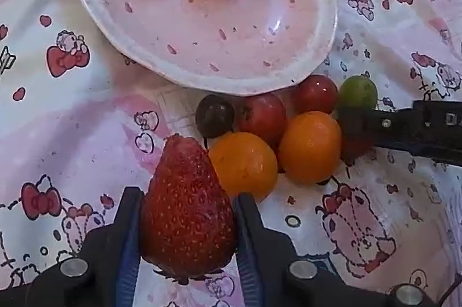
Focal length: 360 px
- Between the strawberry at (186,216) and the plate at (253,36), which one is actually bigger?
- The plate
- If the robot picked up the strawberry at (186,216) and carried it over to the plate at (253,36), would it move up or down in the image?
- Up
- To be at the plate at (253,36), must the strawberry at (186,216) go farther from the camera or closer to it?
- Farther
